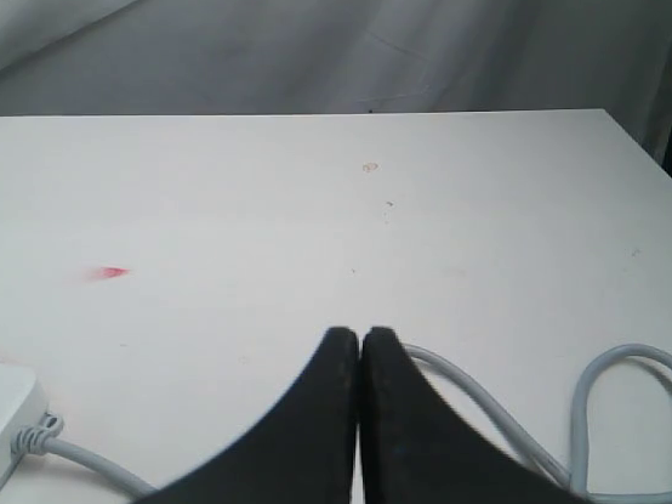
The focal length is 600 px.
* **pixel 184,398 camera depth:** 13.5 inches
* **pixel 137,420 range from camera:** 13.0 inches
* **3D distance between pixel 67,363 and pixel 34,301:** 2.8 inches
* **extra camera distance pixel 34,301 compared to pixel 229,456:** 13.4 inches
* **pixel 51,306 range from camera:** 16.1 inches
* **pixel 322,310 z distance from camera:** 15.9 inches
